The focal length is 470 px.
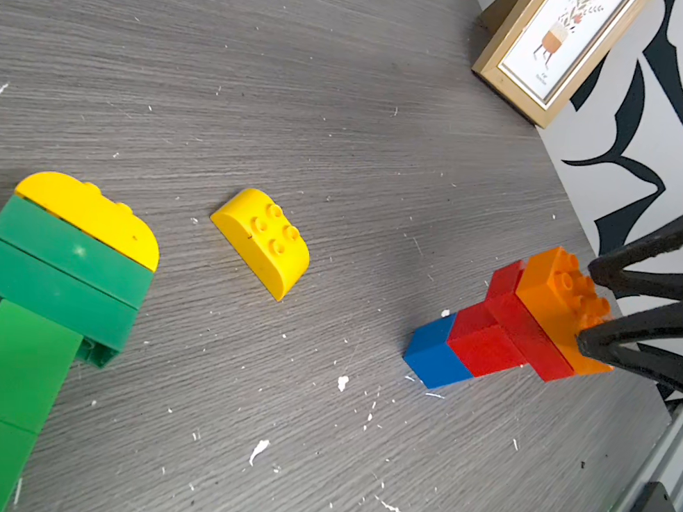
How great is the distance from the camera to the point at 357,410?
0.293m

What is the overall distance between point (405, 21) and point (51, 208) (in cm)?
48.6

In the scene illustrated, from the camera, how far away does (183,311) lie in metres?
0.236

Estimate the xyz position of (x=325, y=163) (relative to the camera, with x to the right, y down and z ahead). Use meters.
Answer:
(-0.015, -0.065, 0.368)

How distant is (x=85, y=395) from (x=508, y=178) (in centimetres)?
52.8

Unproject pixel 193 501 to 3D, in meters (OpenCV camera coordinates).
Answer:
(-0.069, 0.108, 0.201)

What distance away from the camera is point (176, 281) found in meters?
0.242

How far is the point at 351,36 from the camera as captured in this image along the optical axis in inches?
18.69

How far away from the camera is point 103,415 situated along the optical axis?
189 mm

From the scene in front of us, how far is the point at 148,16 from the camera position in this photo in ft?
0.994

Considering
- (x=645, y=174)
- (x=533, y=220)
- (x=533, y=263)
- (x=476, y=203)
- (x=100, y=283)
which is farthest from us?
(x=645, y=174)

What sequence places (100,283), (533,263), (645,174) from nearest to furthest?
(100,283) < (533,263) < (645,174)

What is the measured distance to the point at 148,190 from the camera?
0.252 meters

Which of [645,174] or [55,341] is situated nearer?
[55,341]

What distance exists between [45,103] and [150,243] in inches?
3.91

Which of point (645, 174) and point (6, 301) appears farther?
point (645, 174)

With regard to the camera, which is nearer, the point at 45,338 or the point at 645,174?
the point at 45,338

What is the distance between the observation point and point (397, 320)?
1.157 feet

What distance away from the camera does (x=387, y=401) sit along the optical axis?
31.5cm

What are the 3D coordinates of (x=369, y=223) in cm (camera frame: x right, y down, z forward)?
(2.0, -2.2, 37.7)

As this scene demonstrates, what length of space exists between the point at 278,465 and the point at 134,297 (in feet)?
0.382

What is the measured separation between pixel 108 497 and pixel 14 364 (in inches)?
2.76

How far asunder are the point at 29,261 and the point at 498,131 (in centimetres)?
57.5
